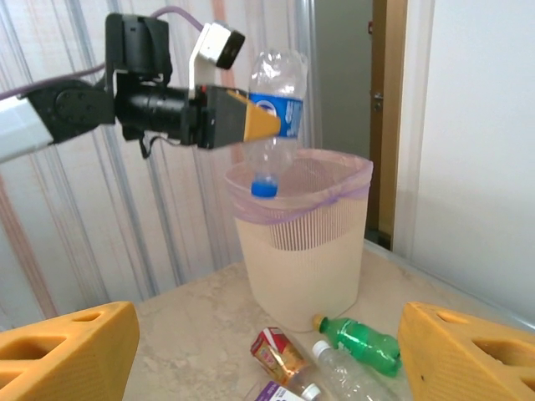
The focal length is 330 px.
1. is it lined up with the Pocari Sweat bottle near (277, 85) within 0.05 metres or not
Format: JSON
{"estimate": true}
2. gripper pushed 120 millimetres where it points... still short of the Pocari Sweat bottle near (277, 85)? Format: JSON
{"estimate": true}
